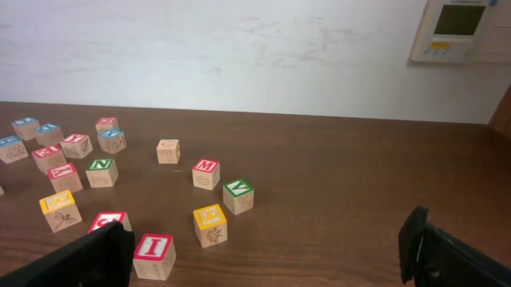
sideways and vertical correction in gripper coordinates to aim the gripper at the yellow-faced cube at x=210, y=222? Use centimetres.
4.8 to the left, then 12.4 down

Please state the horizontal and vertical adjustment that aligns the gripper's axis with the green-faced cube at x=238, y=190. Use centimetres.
2.0 to the left, then 12.1 down

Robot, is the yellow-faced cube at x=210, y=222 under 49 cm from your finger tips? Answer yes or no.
Yes.

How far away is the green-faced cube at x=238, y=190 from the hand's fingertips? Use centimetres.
23.6

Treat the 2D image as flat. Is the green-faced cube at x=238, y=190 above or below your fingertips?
Above.

